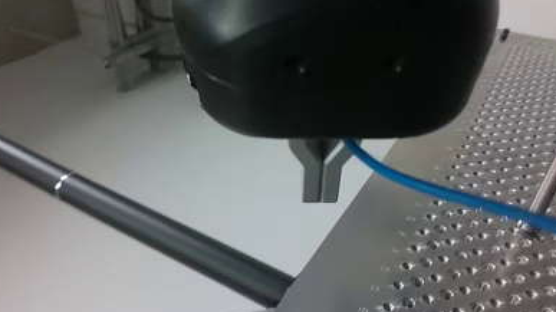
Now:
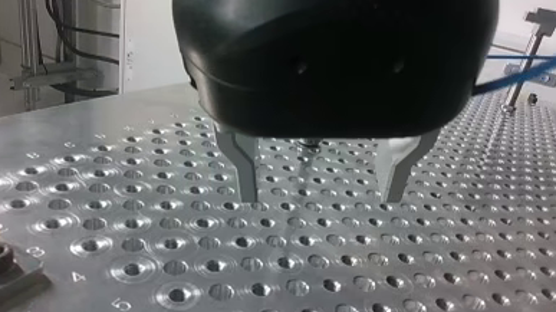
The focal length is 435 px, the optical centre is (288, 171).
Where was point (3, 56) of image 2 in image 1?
[81, 27]
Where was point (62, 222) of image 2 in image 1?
out of view
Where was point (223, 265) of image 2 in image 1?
out of view
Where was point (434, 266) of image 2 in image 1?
out of view
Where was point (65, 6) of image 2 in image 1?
out of view
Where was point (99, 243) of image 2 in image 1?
out of view
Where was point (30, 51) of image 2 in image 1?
[115, 26]
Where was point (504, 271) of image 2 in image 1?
out of view
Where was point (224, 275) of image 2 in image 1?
out of view
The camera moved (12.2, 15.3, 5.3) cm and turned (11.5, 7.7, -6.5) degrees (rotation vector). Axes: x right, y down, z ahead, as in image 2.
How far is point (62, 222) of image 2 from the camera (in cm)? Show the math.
In image 1: out of view, so can't triangulate
Depth by eye ≈ 16.9 cm
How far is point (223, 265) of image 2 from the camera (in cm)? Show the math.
In image 1: out of view, so can't triangulate
Depth by eye ≈ 16.5 cm
